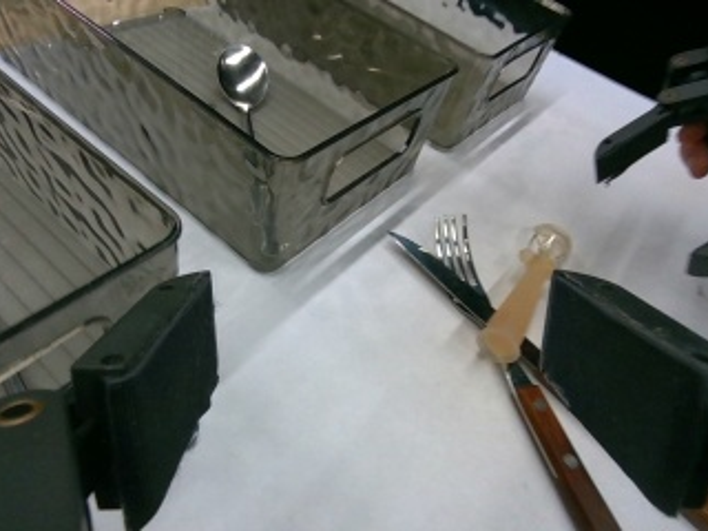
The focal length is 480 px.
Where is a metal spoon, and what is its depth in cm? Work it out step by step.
Location: (244, 69)
Opposite edges: (229, 98), (267, 75)
Size in the image = √((267 - 229)² + (98 - 75)²) = 44 px
True size ≈ 3.1 cm
Distance = focal length · true size / size in the image = 480 · 3.1 / 44 = 33.8 cm
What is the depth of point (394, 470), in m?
0.20
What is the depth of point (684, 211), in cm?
37.8
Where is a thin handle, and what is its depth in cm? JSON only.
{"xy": [585, 503], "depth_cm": 19.8}
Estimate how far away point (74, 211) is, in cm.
22.0
